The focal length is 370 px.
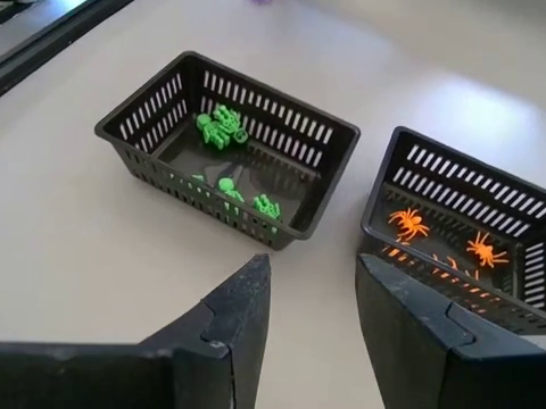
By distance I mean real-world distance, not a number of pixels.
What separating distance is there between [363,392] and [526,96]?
1.433 feet

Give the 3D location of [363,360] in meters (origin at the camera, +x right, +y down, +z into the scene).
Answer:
(0.060, 0.104, 0.245)

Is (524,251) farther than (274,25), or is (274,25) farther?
(274,25)

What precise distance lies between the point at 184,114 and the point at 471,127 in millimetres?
309

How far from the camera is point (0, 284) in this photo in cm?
22.8

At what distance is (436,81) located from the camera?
448 mm

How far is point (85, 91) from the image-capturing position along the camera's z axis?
13.19 inches

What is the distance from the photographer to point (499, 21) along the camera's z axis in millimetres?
578

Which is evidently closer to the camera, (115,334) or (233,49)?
(115,334)

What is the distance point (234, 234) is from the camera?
28.0cm

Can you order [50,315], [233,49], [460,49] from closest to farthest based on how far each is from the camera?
[50,315] → [233,49] → [460,49]

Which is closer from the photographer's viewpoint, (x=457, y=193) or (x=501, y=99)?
(x=457, y=193)

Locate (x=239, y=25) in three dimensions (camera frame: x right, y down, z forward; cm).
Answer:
(-4.0, -21.5, 44.1)

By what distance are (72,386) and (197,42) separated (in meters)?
0.425

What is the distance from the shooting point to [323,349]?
0.244 metres

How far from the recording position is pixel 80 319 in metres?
0.225

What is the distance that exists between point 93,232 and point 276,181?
148 millimetres

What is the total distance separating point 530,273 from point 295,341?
198 mm

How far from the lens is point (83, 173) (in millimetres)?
285

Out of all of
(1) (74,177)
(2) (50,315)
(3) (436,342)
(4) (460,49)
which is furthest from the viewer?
(4) (460,49)

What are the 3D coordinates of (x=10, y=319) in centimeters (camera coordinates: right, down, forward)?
(-15.9, 7.0, 21.8)

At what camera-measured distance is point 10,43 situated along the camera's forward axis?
1.115 feet

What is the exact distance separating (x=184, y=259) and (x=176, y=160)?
0.090 meters
